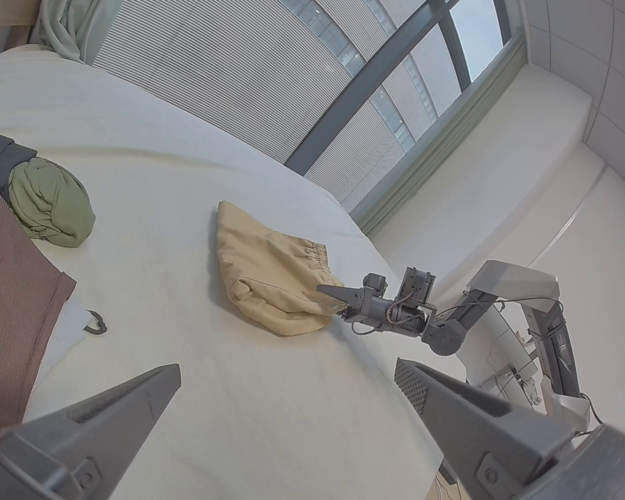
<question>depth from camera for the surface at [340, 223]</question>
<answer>The distance from the camera to the surface at [340, 223] is 117.7 cm.</answer>
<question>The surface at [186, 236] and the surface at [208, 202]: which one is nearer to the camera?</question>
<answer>The nearer to the camera, of the surface at [186, 236] and the surface at [208, 202], is the surface at [186, 236].</answer>
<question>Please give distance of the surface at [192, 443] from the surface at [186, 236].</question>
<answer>The estimated distance from the surface at [186, 236] to the surface at [192, 443] is 28.2 cm.</answer>
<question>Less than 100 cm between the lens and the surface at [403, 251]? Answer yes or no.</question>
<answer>No.</answer>
